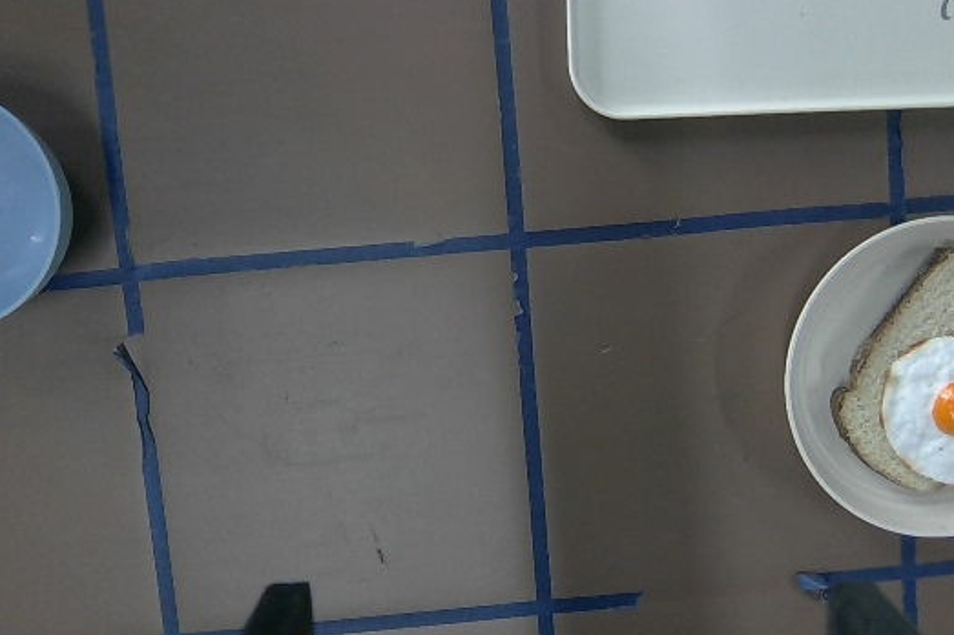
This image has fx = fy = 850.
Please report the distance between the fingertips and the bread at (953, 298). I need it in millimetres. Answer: approx. 446 mm
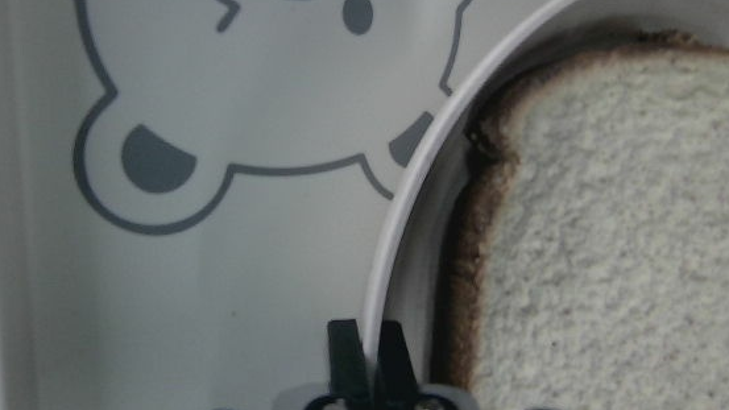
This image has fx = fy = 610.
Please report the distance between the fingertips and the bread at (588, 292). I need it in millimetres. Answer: approx. 77 mm
